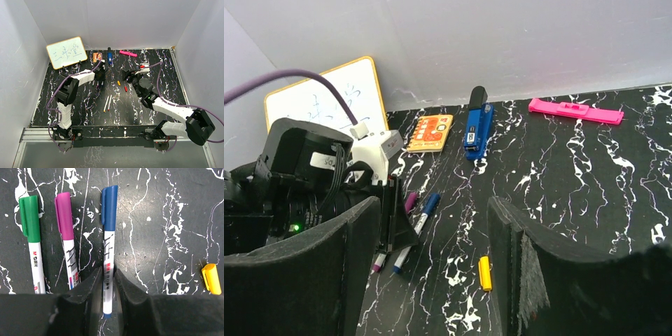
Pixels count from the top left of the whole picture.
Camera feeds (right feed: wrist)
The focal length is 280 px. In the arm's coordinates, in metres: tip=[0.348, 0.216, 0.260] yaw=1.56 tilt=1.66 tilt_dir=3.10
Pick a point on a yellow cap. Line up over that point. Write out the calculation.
Yellow cap: pixel (485, 273)
Going straight down, the gripper lands at: (512, 324)
Gap right in the picture ≈ -0.023 m
Gap up in the picture ≈ 0.059 m
Picture right, in the arm's axes = (cos(yaw), sin(yaw)) = (cos(1.56), sin(1.56)) = (0.011, 1.000)
Picture up, in the arm's axes = (-sin(yaw), cos(yaw)) = (-1.000, 0.011)
Move = gap right × picture right + gap up × picture up = -0.023 × (0.011, 1.000) + 0.059 × (-1.000, 0.011) = (-0.059, -0.022) m
Goal = tip + move = (0.348, 0.216) + (-0.059, -0.022) = (0.289, 0.194) m
Distance to move = √((-0.059)² + (-0.022)²) = 0.063 m
Lined up already (within 0.02 m)? 0.063 ≥ 0.02, so no
